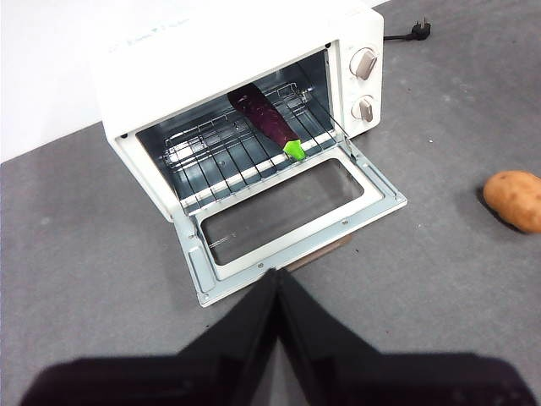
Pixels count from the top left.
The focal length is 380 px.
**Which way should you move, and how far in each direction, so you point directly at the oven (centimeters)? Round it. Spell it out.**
left three centimetres; up five centimetres

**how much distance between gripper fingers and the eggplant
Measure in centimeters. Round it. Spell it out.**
forty-four centimetres

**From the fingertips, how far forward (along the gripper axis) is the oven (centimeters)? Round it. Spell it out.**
thirty-six centimetres

